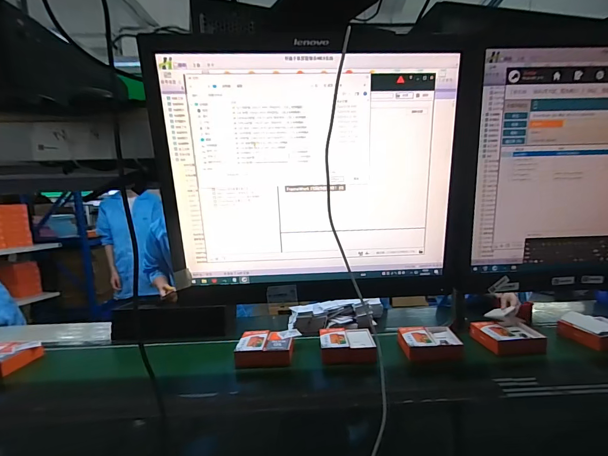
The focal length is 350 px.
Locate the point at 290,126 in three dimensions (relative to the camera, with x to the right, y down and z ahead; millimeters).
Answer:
(-14, -119, 424)

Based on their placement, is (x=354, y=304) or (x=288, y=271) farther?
(x=354, y=304)

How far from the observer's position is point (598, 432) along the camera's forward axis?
62.7cm

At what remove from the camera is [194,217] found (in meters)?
0.450

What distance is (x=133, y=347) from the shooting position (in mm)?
1601

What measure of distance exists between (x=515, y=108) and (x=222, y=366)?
136.0 cm

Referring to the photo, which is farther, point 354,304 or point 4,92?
point 354,304

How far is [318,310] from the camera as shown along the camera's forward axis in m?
1.529

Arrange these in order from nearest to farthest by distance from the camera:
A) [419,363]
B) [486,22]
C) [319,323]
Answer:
[486,22] < [419,363] < [319,323]

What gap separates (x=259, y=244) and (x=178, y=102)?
0.188 meters

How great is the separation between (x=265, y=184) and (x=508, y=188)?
12.10 inches

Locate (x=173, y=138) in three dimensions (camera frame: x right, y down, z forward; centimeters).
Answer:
(-15.0, -10.2, 42.8)

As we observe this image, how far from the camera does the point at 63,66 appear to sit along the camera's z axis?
664 millimetres

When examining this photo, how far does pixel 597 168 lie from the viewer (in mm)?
430

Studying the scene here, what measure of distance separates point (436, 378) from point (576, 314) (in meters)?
0.588

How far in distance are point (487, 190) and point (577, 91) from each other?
0.511 ft

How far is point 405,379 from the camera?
1183 mm

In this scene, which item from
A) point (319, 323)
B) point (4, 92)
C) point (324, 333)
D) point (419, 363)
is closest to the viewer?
point (4, 92)

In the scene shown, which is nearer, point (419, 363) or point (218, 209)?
point (218, 209)

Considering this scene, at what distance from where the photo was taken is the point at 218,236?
0.457 metres

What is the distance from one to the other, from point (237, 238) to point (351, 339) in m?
0.922

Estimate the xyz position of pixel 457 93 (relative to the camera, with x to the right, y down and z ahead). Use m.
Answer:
(0.184, -0.159, 0.415)

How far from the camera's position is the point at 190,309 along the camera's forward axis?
1575mm
